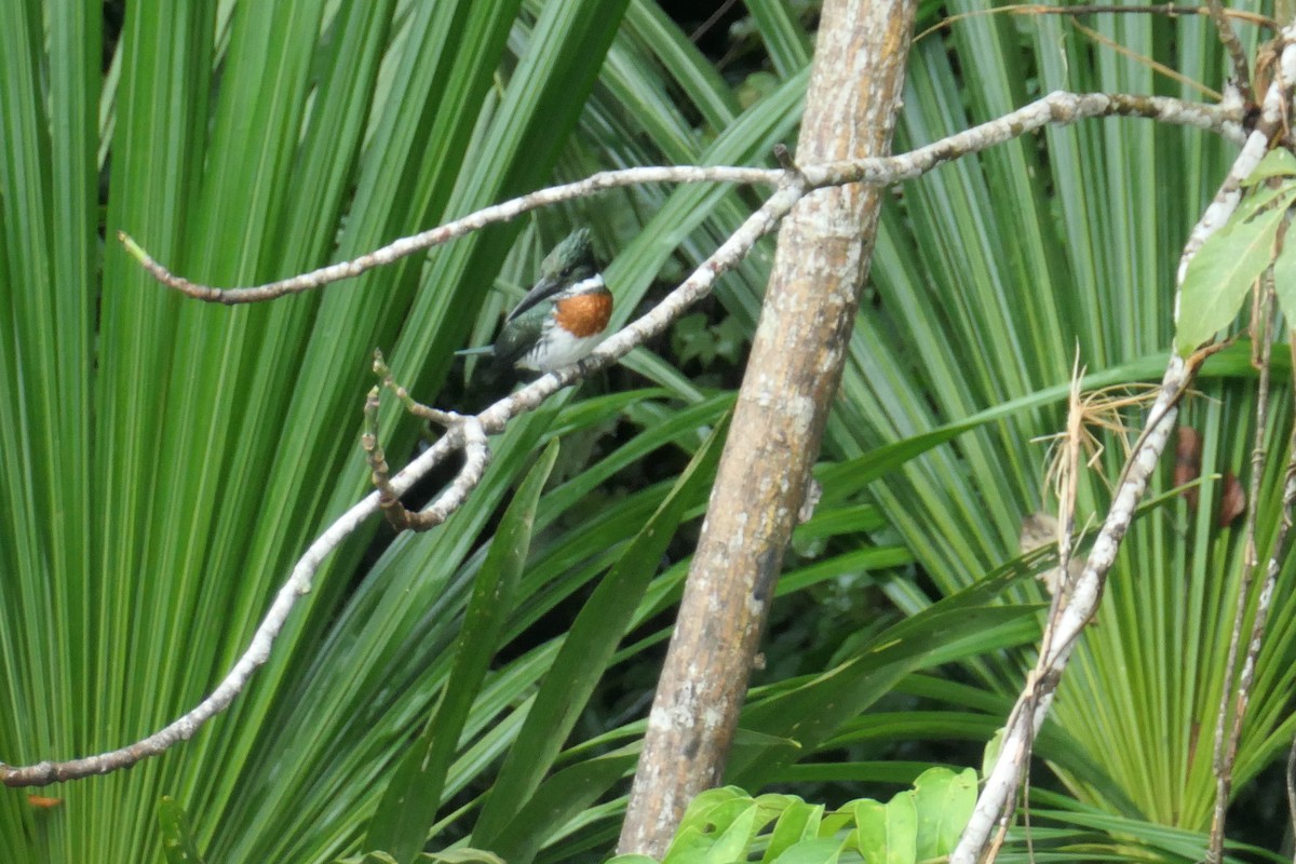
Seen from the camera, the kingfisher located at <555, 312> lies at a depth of 71 inches.
